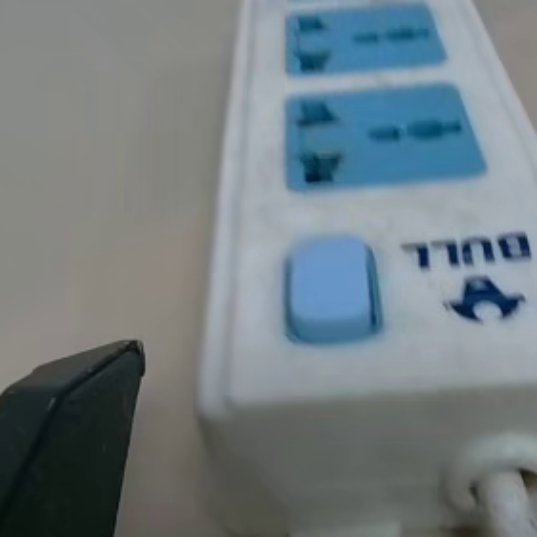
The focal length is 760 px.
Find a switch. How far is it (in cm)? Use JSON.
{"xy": [329, 270], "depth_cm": 10.0}
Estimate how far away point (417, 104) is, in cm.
13.3
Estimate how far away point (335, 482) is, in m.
0.098
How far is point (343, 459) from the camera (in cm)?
9.5
